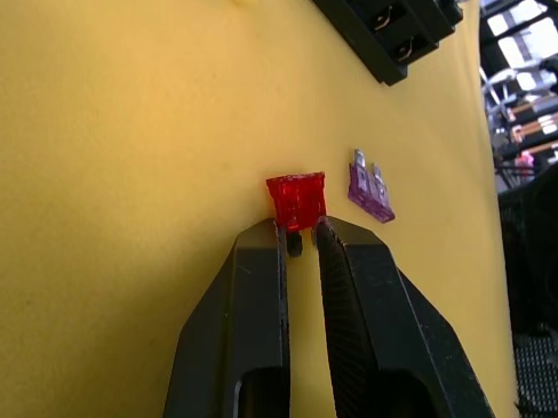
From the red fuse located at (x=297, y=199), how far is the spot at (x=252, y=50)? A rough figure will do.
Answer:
Around 42 mm
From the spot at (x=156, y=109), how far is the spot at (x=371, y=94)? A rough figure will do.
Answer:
Around 99 mm
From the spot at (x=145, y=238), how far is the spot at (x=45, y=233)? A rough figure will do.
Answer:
Around 17 mm
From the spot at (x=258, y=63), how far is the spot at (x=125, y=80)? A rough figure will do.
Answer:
Around 43 mm
